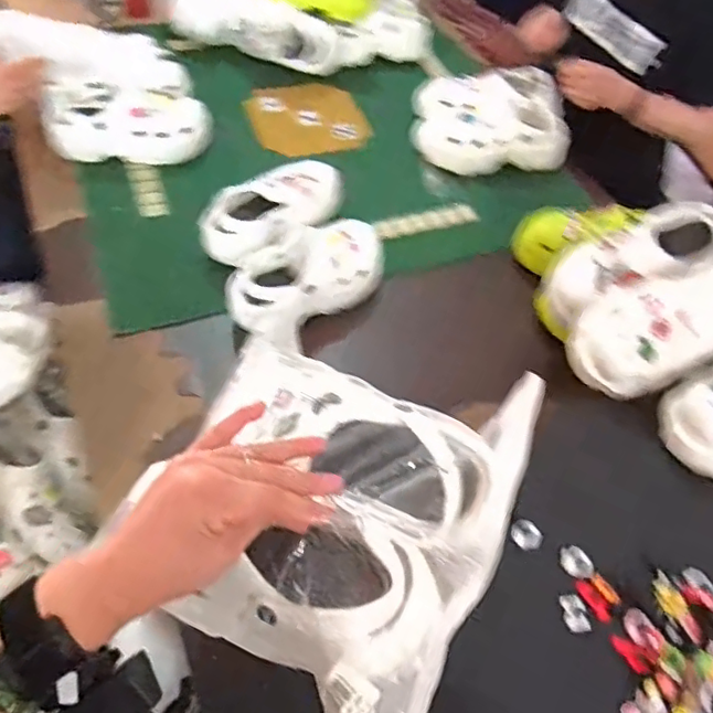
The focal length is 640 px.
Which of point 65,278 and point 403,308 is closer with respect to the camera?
point 403,308

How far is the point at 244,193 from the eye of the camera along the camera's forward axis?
3.196ft

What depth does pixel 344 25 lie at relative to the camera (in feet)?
4.024

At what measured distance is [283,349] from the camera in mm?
575

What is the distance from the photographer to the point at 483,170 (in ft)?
3.878

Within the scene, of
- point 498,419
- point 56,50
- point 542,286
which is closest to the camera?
point 498,419

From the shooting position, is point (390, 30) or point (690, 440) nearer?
point (690, 440)

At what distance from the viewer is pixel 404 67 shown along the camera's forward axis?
1.389 m

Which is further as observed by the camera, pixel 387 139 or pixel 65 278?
pixel 387 139

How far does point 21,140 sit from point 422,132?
703 mm

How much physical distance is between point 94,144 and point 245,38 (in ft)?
1.410

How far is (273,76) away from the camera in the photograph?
133.3 centimetres

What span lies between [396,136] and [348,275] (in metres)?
0.579

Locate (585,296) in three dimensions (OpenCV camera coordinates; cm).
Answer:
(29.7, -7.8, 82.5)

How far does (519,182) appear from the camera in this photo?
1199 mm

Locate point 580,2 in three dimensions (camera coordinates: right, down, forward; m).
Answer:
(0.435, -0.688, 1.237)

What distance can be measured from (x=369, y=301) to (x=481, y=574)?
0.599m

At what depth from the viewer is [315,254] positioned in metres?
0.923

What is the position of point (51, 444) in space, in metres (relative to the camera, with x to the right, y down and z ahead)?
(-0.418, 0.120, 0.873)

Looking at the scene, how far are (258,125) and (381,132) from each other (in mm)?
287

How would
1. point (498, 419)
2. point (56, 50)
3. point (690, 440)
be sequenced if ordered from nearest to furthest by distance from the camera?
point (498, 419)
point (690, 440)
point (56, 50)

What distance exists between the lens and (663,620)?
625mm

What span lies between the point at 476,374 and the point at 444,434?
403mm
